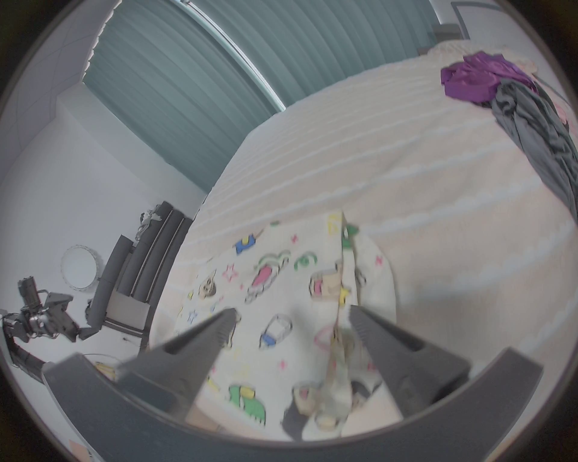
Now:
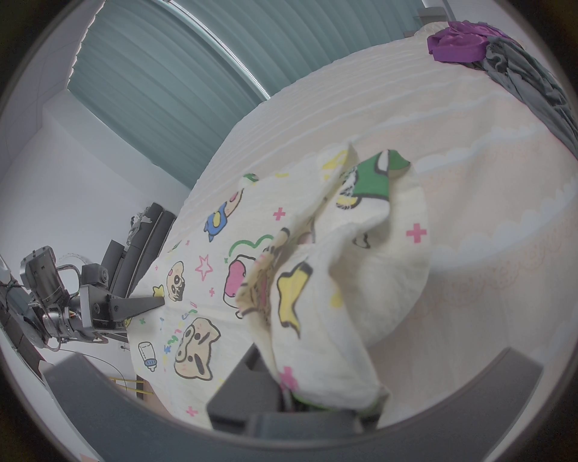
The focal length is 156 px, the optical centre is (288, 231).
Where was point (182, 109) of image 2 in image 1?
[198, 112]
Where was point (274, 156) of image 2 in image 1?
[292, 186]
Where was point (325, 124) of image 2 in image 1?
[338, 162]
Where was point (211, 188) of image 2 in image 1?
[230, 202]
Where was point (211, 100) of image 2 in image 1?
[227, 105]
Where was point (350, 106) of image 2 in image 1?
[361, 145]
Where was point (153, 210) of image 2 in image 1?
[163, 209]
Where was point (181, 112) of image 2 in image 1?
[196, 115]
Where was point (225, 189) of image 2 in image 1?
[245, 207]
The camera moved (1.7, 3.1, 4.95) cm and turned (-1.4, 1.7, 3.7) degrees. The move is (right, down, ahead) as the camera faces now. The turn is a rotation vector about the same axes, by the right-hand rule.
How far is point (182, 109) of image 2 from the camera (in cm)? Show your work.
In image 1: (198, 112)
Lens distortion: too large to triangulate
Depth by eye ≈ 111.6 cm
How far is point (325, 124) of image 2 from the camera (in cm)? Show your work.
In image 1: (338, 162)
Lens distortion: too large to triangulate
Depth by eye ≈ 21.0 cm
